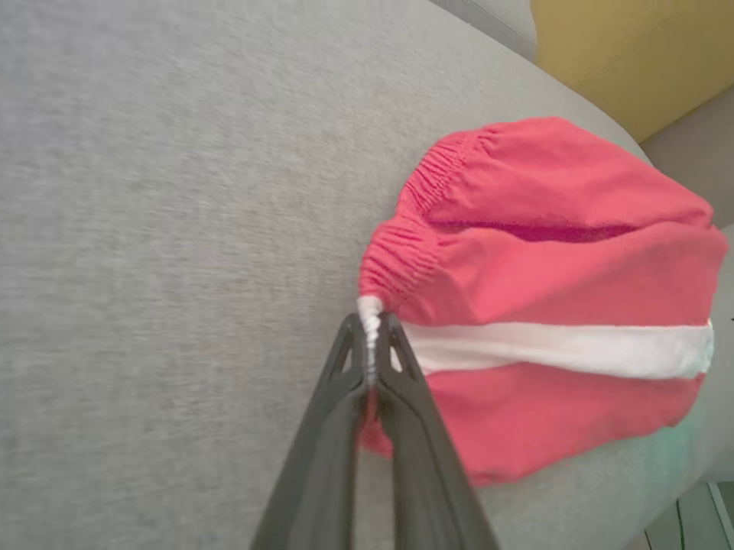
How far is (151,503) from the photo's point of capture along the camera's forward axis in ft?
0.328

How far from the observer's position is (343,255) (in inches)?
6.28

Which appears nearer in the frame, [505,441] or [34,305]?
[34,305]

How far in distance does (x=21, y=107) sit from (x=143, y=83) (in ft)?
0.133

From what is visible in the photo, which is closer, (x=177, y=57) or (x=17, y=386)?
(x=17, y=386)

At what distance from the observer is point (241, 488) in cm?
11.3

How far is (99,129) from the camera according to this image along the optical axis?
12.7 centimetres

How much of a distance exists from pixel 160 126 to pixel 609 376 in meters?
0.225

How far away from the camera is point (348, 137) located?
0.619 ft

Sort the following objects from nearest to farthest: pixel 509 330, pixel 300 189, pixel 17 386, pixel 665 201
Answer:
pixel 17 386
pixel 509 330
pixel 300 189
pixel 665 201

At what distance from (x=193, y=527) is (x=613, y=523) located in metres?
0.244

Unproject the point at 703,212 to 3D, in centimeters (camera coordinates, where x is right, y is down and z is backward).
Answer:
(17.9, -3.4, -19.3)

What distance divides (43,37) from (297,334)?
0.454 feet

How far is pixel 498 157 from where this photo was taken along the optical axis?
0.189 m

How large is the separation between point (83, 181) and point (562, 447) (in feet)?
0.704

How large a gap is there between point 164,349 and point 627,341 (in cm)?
19.3

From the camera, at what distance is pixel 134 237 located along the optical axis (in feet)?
0.394

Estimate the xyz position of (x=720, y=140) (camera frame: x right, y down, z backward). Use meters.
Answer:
(0.705, -0.271, -0.718)

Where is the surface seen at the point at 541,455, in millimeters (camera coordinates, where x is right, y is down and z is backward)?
(76, 79, -157)

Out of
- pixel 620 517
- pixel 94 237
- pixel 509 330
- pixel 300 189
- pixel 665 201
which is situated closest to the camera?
pixel 94 237

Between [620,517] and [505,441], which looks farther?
[620,517]

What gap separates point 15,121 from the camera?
114mm

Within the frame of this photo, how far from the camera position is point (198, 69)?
0.519 ft
